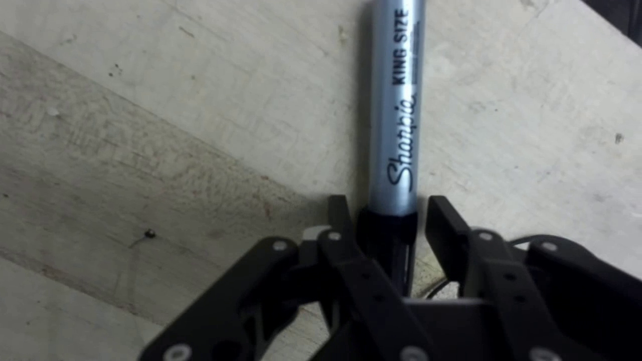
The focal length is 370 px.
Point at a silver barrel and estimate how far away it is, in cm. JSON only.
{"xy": [397, 19], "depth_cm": 13.7}
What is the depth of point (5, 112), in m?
0.153
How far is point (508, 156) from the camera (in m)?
0.174
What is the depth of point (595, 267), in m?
0.110
